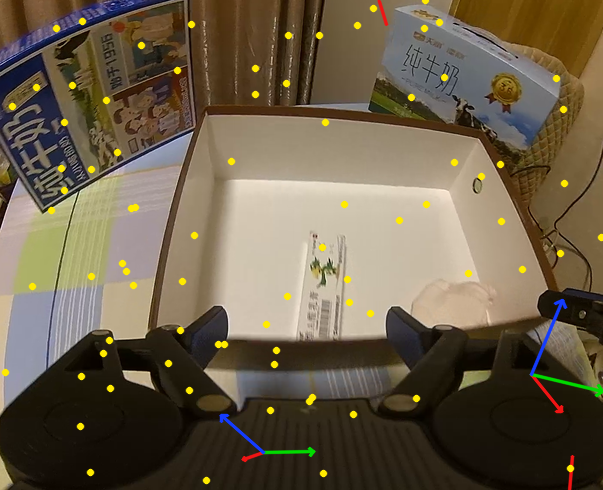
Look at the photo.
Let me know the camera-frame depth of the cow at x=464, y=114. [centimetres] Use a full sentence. The range from the camera to the cow at x=464, y=114 is 41 centimetres.
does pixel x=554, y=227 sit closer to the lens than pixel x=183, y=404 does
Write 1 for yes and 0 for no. 0
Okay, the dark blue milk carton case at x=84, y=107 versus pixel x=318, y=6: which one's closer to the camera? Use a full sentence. Of the dark blue milk carton case at x=84, y=107 and pixel x=318, y=6, the lower depth value goes to the dark blue milk carton case at x=84, y=107.
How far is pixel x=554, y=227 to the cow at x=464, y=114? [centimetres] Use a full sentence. From pixel x=554, y=227 to the cow at x=464, y=114 it is 61 centimetres.
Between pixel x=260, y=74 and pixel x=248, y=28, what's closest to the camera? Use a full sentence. Comparing how far pixel x=260, y=74 and pixel x=248, y=28 are from the camera, the nearer is pixel x=248, y=28.
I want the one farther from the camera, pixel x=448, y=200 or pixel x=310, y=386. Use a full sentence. Of pixel x=448, y=200 and pixel x=310, y=386, the one farther from the camera is pixel x=448, y=200.
